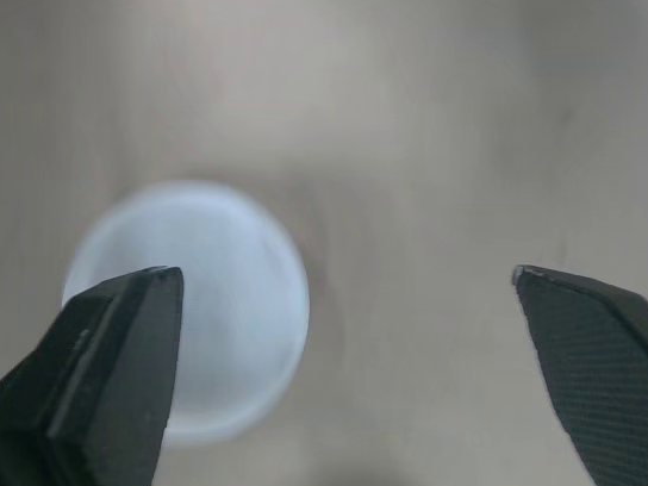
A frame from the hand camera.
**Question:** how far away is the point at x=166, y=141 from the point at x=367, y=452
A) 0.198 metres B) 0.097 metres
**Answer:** B) 0.097 metres

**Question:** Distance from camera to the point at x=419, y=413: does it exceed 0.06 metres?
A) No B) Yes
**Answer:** B) Yes

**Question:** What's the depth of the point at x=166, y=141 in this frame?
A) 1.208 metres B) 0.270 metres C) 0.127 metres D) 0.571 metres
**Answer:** C) 0.127 metres

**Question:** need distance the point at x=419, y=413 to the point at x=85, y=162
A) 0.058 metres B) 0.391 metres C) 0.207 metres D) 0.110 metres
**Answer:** D) 0.110 metres

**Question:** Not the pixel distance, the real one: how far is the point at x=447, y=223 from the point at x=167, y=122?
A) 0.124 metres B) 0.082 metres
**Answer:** B) 0.082 metres

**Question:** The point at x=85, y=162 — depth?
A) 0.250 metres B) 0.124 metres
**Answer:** B) 0.124 metres

